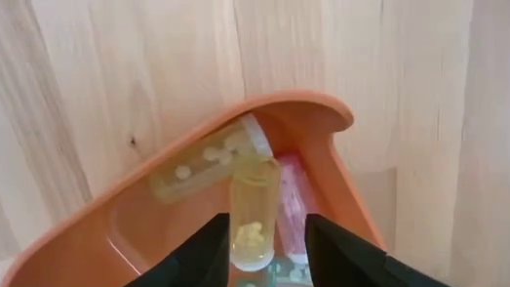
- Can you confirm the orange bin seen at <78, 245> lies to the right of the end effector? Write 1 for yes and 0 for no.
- 0
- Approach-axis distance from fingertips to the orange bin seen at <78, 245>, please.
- Around 2 in forward.
